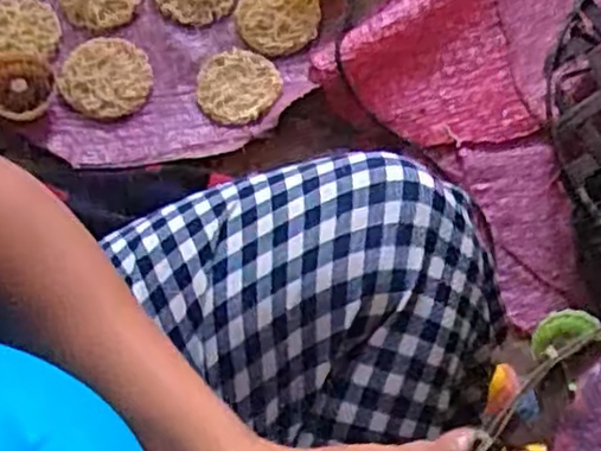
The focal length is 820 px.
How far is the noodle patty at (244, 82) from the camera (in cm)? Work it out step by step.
Endpoints: (196, 86), (283, 86)
Real span ≈ 7.9 cm
Span in the image = 283 - 196 = 87 px
Distance from the camera = focal length × real span / span in the image = 820 × 7.9 / 87 = 74.5 cm
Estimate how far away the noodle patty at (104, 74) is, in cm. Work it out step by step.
Endpoints: (55, 79), (153, 79)
Real span ≈ 8.8 cm
Span in the image = 153 - 55 = 98 px
Distance from the camera = focal length × real span / span in the image = 820 × 8.8 / 98 = 73.6 cm
